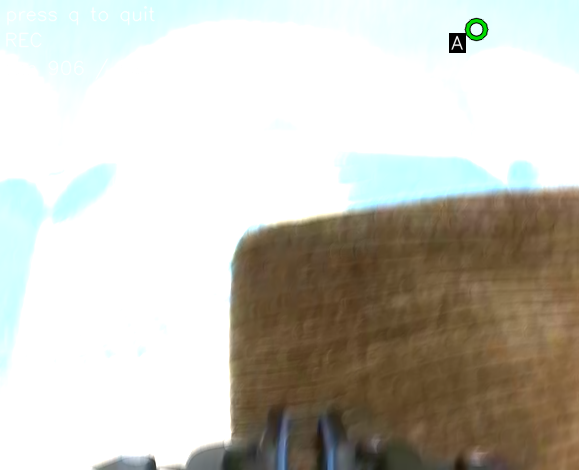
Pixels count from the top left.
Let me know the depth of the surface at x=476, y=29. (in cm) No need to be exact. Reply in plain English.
The camera is separated from the surface at x=476, y=29 by 48 centimeters.
